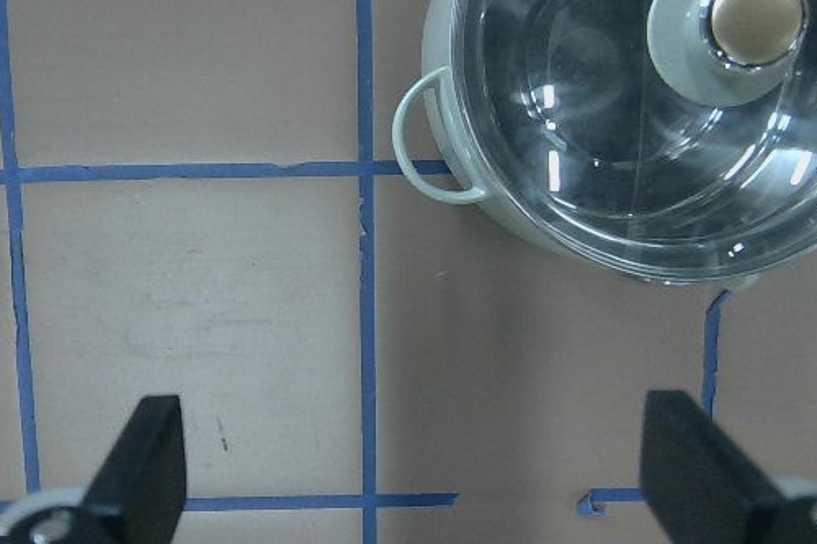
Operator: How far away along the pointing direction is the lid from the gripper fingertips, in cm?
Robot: 20.8 centimetres
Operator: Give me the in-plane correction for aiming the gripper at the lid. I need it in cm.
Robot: 12.0 centimetres to the right, 9.4 centimetres up
